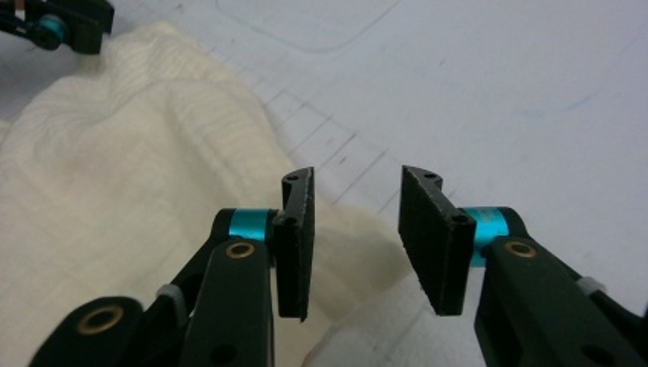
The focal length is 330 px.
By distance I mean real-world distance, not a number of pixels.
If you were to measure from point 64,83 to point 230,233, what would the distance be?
0.791 ft

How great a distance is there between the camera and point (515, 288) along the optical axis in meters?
0.057

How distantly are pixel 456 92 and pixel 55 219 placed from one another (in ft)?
0.754

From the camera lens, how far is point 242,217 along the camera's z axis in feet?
0.267

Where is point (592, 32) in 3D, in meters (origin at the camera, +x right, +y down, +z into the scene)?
(0.153, -0.085, 0.188)

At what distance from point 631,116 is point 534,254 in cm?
14.5

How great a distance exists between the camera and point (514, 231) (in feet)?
0.246

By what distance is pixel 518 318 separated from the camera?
0.054 meters

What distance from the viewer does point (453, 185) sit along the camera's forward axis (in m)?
0.153

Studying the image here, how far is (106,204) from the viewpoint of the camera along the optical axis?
7.11 inches

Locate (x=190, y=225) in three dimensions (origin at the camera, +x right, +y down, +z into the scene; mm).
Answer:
(-68, 22, 169)

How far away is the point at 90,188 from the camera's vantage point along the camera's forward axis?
0.607ft

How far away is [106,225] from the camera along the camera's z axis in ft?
0.575

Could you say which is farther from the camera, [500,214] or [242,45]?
[242,45]

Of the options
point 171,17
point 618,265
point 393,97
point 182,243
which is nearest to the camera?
point 618,265

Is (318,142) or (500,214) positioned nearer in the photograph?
(500,214)

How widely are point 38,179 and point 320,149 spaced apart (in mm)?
165

